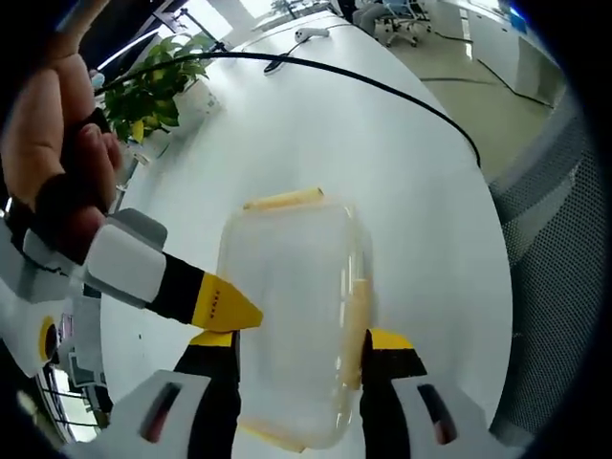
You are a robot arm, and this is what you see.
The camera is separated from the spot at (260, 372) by 17.9 cm.
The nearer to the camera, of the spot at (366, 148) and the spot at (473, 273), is the spot at (473, 273).
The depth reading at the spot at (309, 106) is 28.9 cm.
